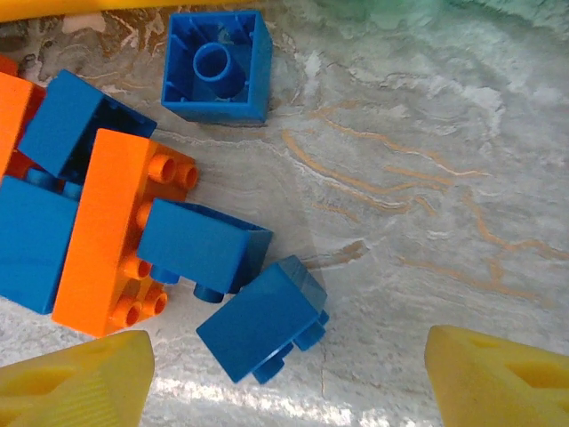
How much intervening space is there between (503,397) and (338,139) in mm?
90

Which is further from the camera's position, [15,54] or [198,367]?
[15,54]

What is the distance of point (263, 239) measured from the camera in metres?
0.118

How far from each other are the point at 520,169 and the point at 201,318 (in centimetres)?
12.4

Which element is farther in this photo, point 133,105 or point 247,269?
point 133,105

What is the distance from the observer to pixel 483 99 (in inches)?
4.59

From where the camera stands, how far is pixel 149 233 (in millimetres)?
104

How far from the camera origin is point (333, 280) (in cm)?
12.3

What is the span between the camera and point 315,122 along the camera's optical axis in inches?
5.02

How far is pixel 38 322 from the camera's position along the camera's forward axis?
0.481 feet

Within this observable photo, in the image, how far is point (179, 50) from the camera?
0.118 m

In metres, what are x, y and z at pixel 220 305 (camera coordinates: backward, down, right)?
(-0.131, 0.035, -0.025)

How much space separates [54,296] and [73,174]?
0.041 metres

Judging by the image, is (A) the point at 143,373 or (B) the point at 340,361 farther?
(B) the point at 340,361

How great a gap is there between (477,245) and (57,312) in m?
0.138

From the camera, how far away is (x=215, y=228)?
0.327 feet

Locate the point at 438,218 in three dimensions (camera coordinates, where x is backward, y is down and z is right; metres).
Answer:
(-0.118, 0.002, 0.052)
